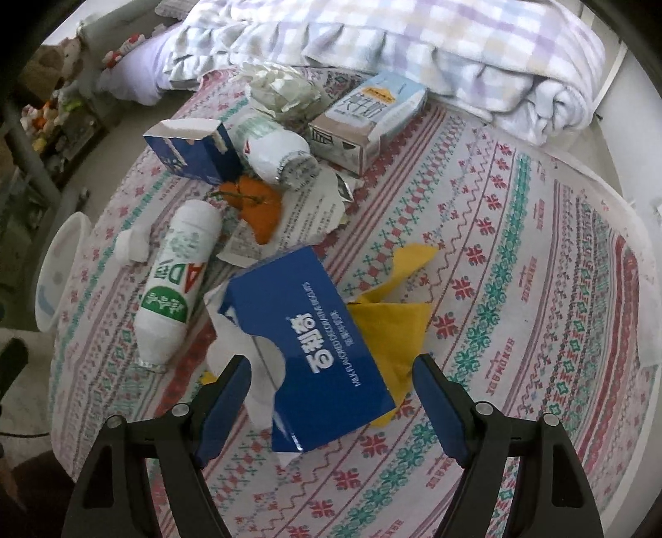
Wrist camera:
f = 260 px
- point x=494, y=199 camera depth: 17 centimetres
- estimated depth of the blue box at x=308, y=356: 11 centimetres
- line length the orange peel at x=259, y=207 to the blue box at x=308, y=356: 10 centimetres
